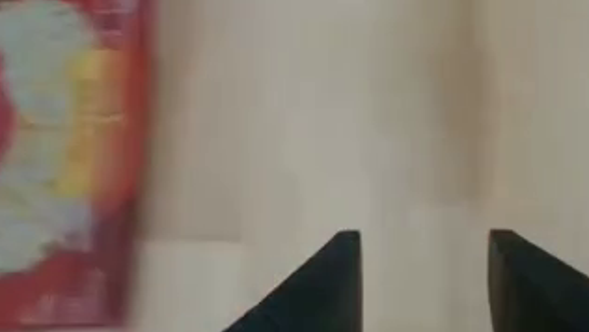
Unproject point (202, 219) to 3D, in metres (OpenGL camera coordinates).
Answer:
(-0.035, -0.020, -0.241)

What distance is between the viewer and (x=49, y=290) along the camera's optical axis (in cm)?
22.9

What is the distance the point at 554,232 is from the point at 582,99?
59 millimetres

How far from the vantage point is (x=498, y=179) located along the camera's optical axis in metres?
0.23

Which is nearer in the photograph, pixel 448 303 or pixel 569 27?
pixel 448 303

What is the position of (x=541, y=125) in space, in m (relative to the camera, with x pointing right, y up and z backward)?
(0.102, 0.016, -0.237)

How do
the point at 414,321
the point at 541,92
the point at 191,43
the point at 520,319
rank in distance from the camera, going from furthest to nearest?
the point at 191,43 > the point at 541,92 > the point at 414,321 > the point at 520,319

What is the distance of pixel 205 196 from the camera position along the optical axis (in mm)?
244

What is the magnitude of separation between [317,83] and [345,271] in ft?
0.57

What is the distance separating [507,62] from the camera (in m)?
0.25

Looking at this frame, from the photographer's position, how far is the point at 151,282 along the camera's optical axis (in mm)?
236

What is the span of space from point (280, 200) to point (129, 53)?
8.7 cm

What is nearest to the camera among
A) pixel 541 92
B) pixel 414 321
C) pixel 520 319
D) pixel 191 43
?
pixel 520 319

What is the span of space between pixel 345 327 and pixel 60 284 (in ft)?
0.57

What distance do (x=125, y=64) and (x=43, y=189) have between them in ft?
0.19

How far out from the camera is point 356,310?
0.294 ft

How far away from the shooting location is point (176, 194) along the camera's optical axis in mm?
246

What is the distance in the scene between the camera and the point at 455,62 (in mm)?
250

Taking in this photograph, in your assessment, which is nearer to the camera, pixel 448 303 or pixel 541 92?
pixel 448 303

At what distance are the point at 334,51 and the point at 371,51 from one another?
16 mm

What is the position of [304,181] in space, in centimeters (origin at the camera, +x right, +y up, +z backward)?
(0.5, -0.6, -24.1)

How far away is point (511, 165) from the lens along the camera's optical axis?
0.23 meters
